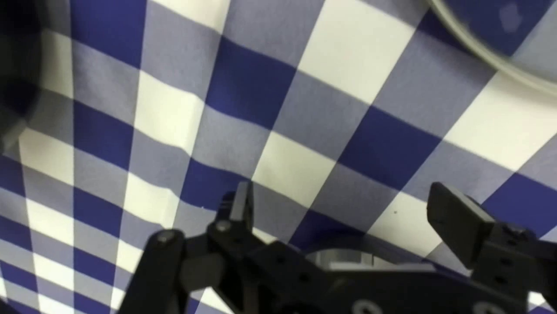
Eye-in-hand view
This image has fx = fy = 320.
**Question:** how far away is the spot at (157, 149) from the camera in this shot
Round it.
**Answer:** around 0.22 m

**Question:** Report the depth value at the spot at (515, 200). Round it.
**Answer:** around 0.19 m

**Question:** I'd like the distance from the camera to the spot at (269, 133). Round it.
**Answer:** around 0.20 m

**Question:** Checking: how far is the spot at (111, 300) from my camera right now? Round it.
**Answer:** around 0.35 m

